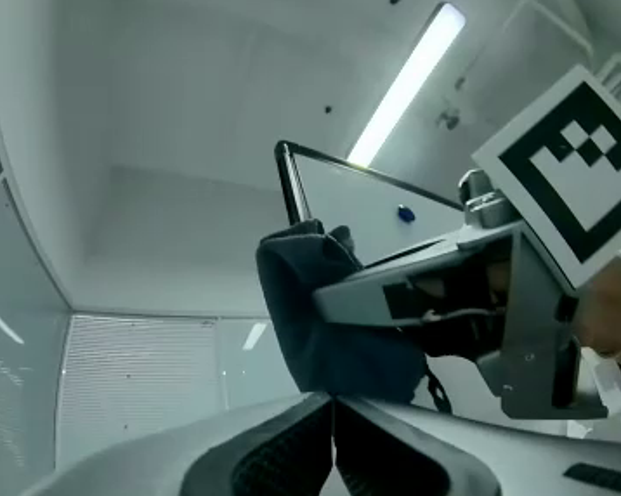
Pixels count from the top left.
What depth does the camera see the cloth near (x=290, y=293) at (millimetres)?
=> 153 mm
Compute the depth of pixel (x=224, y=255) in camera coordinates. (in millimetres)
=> 2379 mm
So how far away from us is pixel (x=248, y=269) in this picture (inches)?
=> 94.9 in
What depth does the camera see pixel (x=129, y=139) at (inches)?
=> 80.0 in
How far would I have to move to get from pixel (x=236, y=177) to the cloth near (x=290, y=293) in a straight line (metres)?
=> 2.707 m
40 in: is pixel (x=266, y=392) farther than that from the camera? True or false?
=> true
